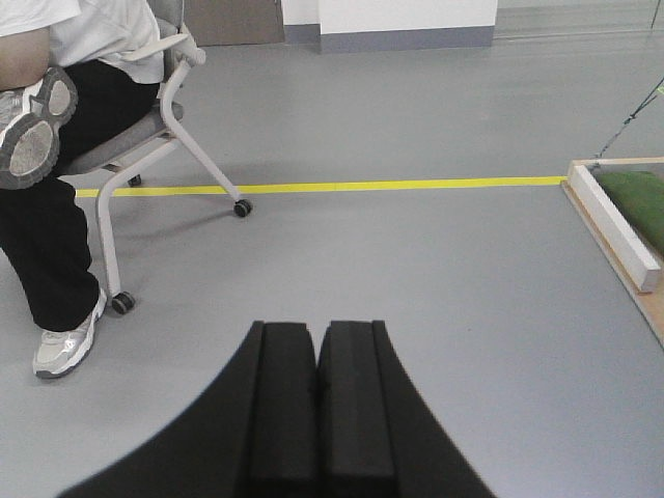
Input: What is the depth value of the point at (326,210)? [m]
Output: ~1.7 m
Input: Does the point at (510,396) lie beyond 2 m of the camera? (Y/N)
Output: N
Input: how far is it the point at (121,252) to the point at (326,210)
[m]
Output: ~0.6 m
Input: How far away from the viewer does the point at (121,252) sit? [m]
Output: ~1.6 m
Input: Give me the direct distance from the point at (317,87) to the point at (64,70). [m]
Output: ~1.6 m
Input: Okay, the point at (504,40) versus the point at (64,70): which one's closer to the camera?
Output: the point at (64,70)
